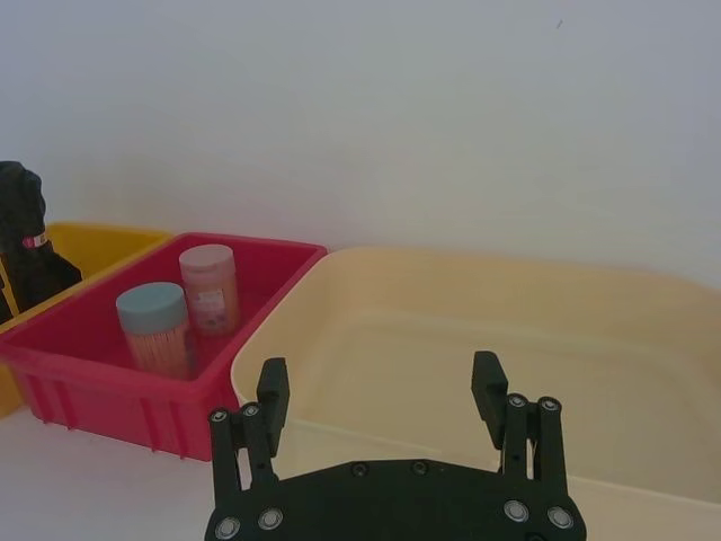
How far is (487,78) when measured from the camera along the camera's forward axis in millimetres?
373

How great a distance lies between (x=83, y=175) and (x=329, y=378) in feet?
1.311

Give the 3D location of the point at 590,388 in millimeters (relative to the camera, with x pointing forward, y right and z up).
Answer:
(350, 182, -94)

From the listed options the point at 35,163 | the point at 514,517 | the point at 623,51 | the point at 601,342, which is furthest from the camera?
the point at 35,163

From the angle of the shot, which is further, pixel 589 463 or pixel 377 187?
pixel 377 187

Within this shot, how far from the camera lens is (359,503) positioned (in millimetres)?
101

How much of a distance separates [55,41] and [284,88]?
0.266 metres

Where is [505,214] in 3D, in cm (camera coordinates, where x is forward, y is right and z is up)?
(41.6, 13.4, 5.3)

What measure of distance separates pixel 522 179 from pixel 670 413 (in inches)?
8.58

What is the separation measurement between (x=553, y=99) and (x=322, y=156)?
217 mm

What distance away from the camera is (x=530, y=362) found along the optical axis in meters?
0.385

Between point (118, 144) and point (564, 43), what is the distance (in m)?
0.466

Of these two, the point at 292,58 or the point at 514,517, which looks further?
the point at 292,58

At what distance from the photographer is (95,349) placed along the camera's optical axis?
39.2cm

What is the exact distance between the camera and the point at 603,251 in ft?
1.318

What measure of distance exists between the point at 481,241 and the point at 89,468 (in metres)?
0.369

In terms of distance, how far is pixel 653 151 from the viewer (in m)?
0.359

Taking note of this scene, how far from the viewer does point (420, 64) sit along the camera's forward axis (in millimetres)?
384

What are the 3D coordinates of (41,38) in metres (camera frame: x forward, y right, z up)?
(0.474, -0.347, 0.250)

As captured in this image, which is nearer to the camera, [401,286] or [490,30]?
[490,30]

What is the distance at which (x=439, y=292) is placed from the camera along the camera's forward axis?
17.38 inches

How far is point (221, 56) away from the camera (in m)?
0.432

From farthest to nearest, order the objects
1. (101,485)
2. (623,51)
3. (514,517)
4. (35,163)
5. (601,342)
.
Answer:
(35,163)
(601,342)
(623,51)
(101,485)
(514,517)
